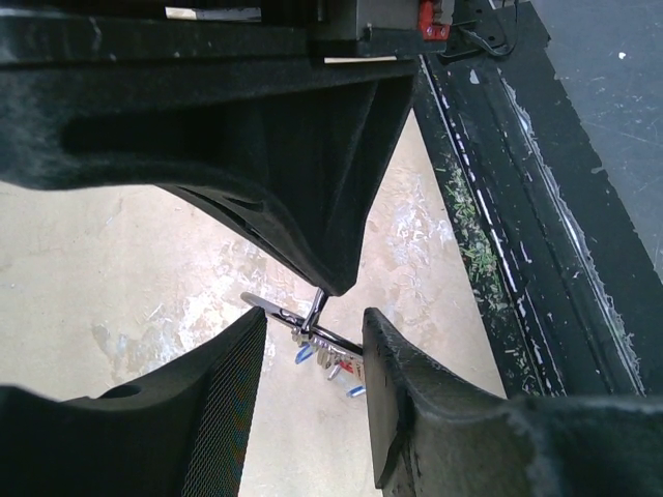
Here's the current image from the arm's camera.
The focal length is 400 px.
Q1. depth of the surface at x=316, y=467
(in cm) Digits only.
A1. 30.6

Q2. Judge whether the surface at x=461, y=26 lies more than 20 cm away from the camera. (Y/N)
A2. Y.

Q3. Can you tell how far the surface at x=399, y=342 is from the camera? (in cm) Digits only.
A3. 10.9

